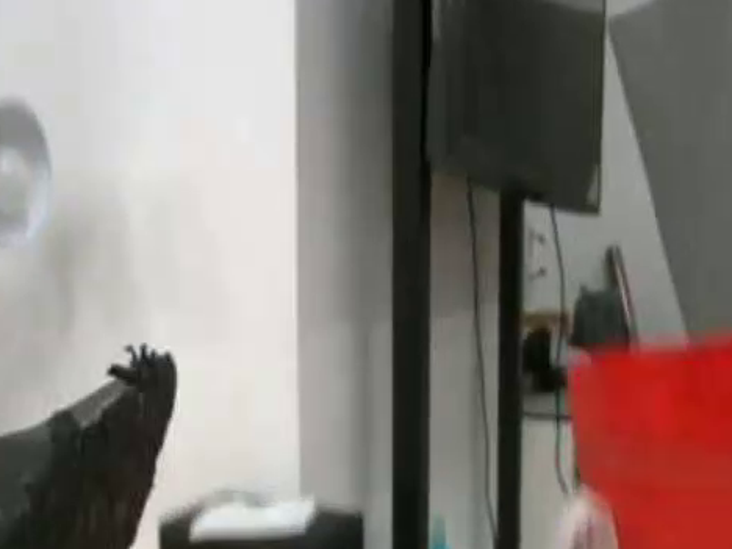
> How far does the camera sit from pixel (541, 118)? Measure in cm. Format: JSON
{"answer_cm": 120.9}
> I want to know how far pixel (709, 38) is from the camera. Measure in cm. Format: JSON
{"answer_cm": 149.0}
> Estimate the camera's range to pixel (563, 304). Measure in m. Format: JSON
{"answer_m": 2.805}
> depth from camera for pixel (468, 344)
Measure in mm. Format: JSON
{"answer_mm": 1337}
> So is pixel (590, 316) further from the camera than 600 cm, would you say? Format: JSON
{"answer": false}
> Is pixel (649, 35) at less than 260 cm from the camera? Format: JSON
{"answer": true}
